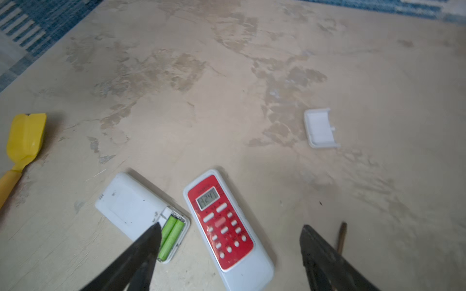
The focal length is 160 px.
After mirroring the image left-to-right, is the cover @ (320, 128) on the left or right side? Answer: left
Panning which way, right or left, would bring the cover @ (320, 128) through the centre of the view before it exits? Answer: right
